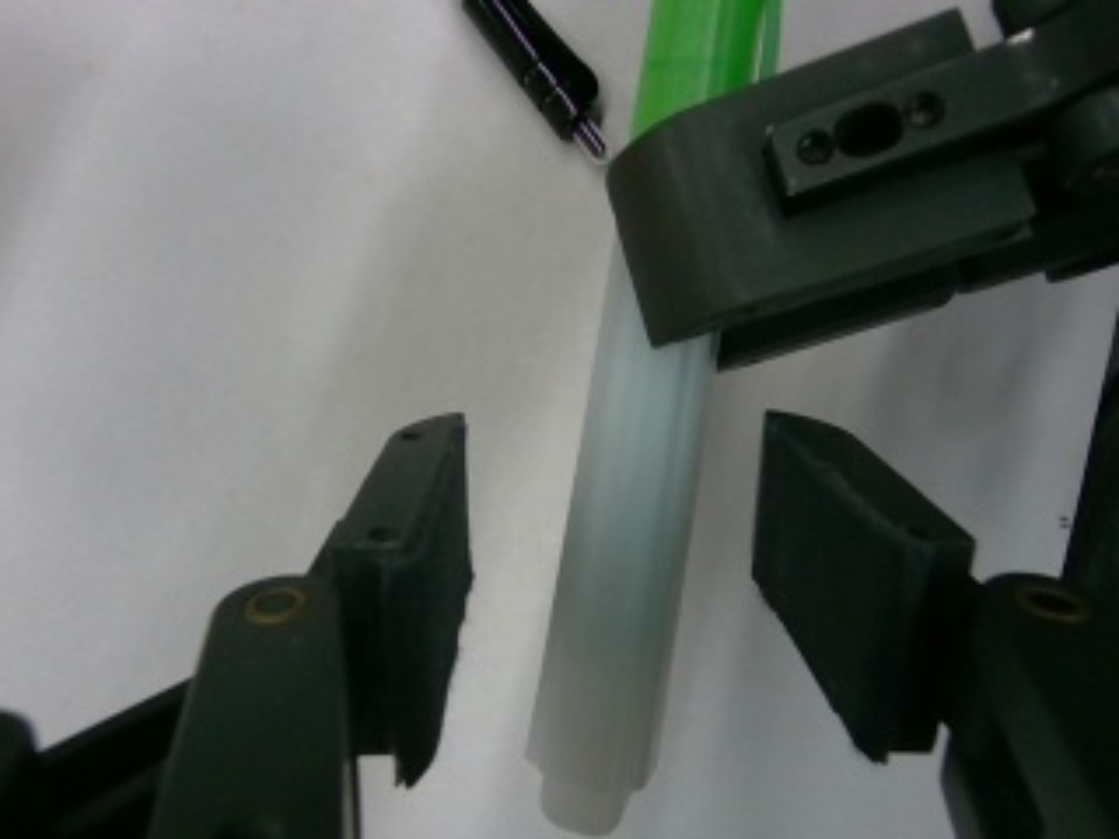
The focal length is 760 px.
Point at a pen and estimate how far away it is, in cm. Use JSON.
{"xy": [554, 78], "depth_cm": 18.1}
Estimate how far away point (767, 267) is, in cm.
7.8
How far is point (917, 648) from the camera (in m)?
0.073
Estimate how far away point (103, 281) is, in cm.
18.4
